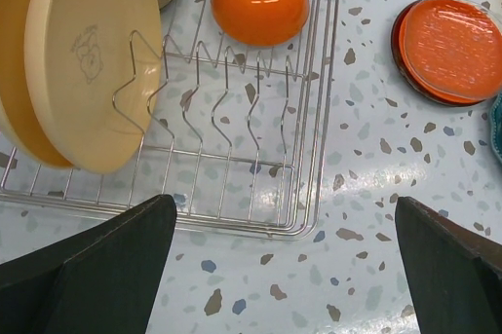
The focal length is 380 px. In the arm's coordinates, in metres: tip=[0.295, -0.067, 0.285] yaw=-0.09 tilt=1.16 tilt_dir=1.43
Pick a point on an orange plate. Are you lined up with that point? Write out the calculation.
Orange plate: pixel (453, 45)
Spot straight below the gripper: (260, 242)
Error right in the picture ≈ 0.241 m
Error up in the picture ≈ 0.250 m
Picture right, in the arm's axes = (cos(yaw), sin(yaw)) = (cos(-0.09), sin(-0.09)) = (0.996, -0.090)
Picture up, in the arm's axes = (-sin(yaw), cos(yaw)) = (0.090, 0.996)
Move = error right × picture right + error up × picture up = 0.241 × (0.996, -0.090) + 0.250 × (0.090, 0.996) = (0.263, 0.227) m
New position = tip + move = (0.295, -0.067) + (0.263, 0.227) = (0.558, 0.160) m
Length of the move = √(0.263² + 0.227²) = 0.347 m
Lined up (within 0.02 m)? 0.347 ≥ 0.02, so no
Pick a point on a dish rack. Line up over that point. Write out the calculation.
Dish rack: pixel (233, 142)
Spot straight below the gripper: (260, 242)
Error right in the picture ≈ -0.034 m
Error up in the picture ≈ 0.109 m
Picture right, in the arm's axes = (cos(yaw), sin(yaw)) = (cos(-0.09), sin(-0.09)) = (0.996, -0.090)
Picture up, in the arm's axes = (-sin(yaw), cos(yaw)) = (0.090, 0.996)
Move = error right × picture right + error up × picture up = -0.034 × (0.996, -0.090) + 0.109 × (0.090, 0.996) = (-0.024, 0.112) m
New position = tip + move = (0.295, -0.067) + (-0.024, 0.112) = (0.271, 0.045) m
Length of the move = √((-0.024)² + 0.112²) = 0.115 m
Lined up before the move (within 0.02 m)? 0.115 ≥ 0.02, so no
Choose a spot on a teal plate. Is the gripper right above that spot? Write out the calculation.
Teal plate: pixel (499, 112)
Spot straight below the gripper: (260, 242)
Error right in the picture ≈ 0.289 m
Error up in the picture ≈ 0.157 m
Picture right, in the arm's axes = (cos(yaw), sin(yaw)) = (cos(-0.09), sin(-0.09)) = (0.996, -0.090)
Picture up, in the arm's axes = (-sin(yaw), cos(yaw)) = (0.090, 0.996)
Move = error right × picture right + error up × picture up = 0.289 × (0.996, -0.090) + 0.157 × (0.090, 0.996) = (0.302, 0.130) m
New position = tip + move = (0.295, -0.067) + (0.302, 0.130) = (0.597, 0.063) m
Length of the move = √(0.302² + 0.130²) = 0.329 m
Lined up (within 0.02 m)? 0.329 ≥ 0.02, so no
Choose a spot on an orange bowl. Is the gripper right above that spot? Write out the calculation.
Orange bowl: pixel (261, 8)
Spot straight below the gripper: (260, 242)
Error right in the picture ≈ -0.009 m
Error up in the picture ≈ 0.237 m
Picture right, in the arm's axes = (cos(yaw), sin(yaw)) = (cos(-0.09), sin(-0.09)) = (0.996, -0.090)
Picture up, in the arm's axes = (-sin(yaw), cos(yaw)) = (0.090, 0.996)
Move = error right × picture right + error up × picture up = -0.009 × (0.996, -0.090) + 0.237 × (0.090, 0.996) = (0.012, 0.237) m
New position = tip + move = (0.295, -0.067) + (0.012, 0.237) = (0.307, 0.170) m
Length of the move = √(0.012² + 0.237²) = 0.237 m
Lined up (within 0.02 m)? 0.237 ≥ 0.02, so no
